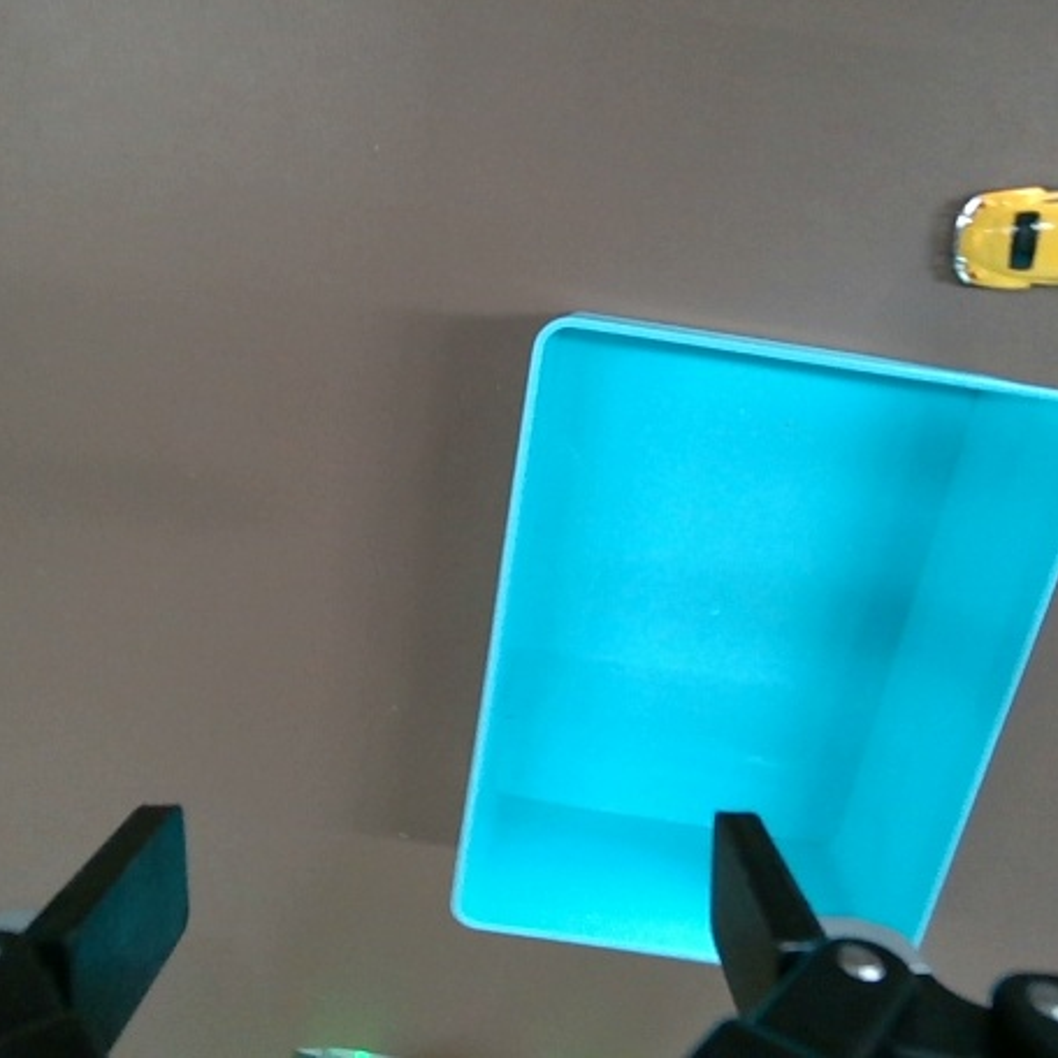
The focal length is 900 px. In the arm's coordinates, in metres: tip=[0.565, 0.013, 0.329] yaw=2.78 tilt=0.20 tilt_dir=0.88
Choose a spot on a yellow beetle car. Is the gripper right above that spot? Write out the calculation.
Yellow beetle car: at (1017, 235)
Going straight down, the gripper lands at: (522, 472)
Gap right in the picture ≈ 0.236 m
Gap up in the picture ≈ 0.097 m
Picture right, in the arm's axes = (cos(yaw), sin(yaw)) = (cos(2.78), sin(2.78)) = (-0.935, 0.354)
Picture up, in the arm's axes = (-sin(yaw), cos(yaw)) = (-0.354, -0.935)
Move = gap right × picture right + gap up × picture up = 0.236 × (-0.935, 0.354) + 0.097 × (-0.354, -0.935) = (-0.255, -0.007) m
Target = tip + move = (0.565, 0.013) + (-0.255, -0.007) = (0.310, 0.006) m
Length of the move = √((-0.255)² + (-0.007)²) = 0.255 m
Lined up (within 0.02 m)? 0.255 ≥ 0.02, so no
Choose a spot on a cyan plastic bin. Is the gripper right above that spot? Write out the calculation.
Cyan plastic bin: at (780, 569)
Going straight down, the gripper lands at: (522, 472)
Gap right in the picture ≈ 0.140 m
Gap up in the picture ≈ -0.083 m
Picture right, in the arm's axes = (cos(yaw), sin(yaw)) = (cos(2.78), sin(2.78)) = (-0.935, 0.354)
Picture up, in the arm's axes = (-sin(yaw), cos(yaw)) = (-0.354, -0.935)
Move = gap right × picture right + gap up × picture up = 0.140 × (-0.935, 0.354) + (-0.083) × (-0.354, -0.935) = (-0.102, 0.127) m
Target = tip + move = (0.565, 0.013) + (-0.102, 0.127) = (0.463, 0.140) m
Length of the move = √((-0.102)² + 0.127²) = 0.163 m
Lined up (within 0.02 m)? 0.163 ≥ 0.02, so no
